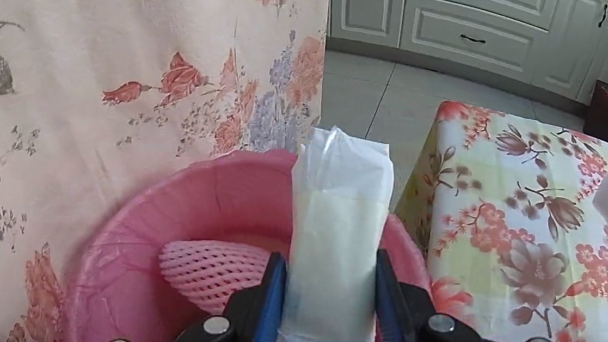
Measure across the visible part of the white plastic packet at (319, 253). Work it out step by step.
Actual size ≈ 3.1 cm
Opposite edges: (289, 250), (376, 259)
Apparent size = sqrt((376 - 289)^2 + (259 - 250)^2) = 87 px
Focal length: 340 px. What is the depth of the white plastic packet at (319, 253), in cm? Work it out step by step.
Depth = focal length * actual size / apparent size = 340 * 3.1 / 87 = 12.1 cm
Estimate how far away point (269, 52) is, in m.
0.41
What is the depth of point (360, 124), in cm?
137.4
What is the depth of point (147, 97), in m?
0.24
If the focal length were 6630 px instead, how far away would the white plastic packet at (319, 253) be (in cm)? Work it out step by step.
Depth = focal length * actual size / apparent size = 6630 * 3.1 / 87 = 236.2 cm
